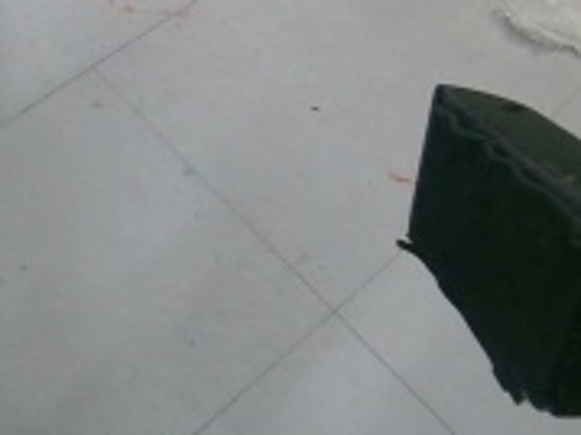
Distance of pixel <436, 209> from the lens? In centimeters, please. 11.0cm.
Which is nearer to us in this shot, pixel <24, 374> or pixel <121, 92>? Pixel <24, 374>.
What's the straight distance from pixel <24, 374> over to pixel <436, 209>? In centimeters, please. 9.8cm.
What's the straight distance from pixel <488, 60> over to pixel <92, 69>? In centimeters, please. 11.2cm.
